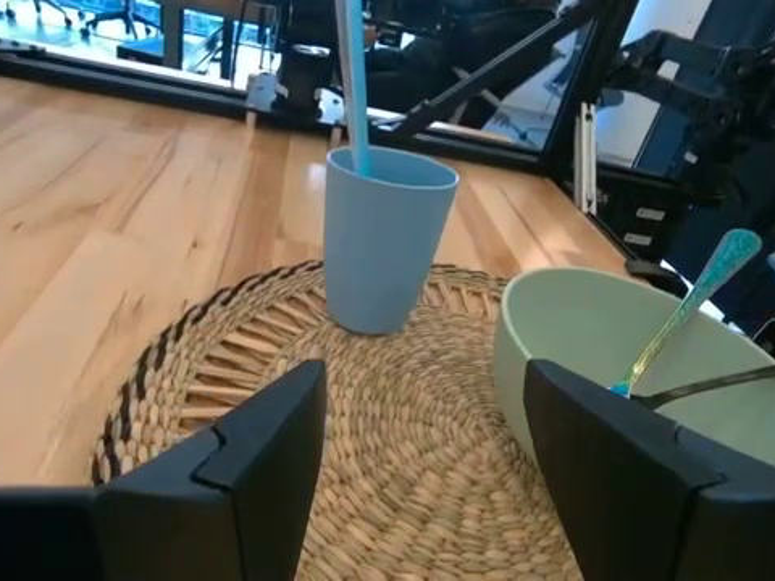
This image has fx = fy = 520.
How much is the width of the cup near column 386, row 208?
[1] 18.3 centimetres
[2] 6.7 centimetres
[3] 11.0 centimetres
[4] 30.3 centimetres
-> 2
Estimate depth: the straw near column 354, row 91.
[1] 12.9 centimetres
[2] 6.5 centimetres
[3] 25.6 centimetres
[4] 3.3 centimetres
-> 3
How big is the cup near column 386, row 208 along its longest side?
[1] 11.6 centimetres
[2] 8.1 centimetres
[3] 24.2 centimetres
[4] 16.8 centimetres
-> 1
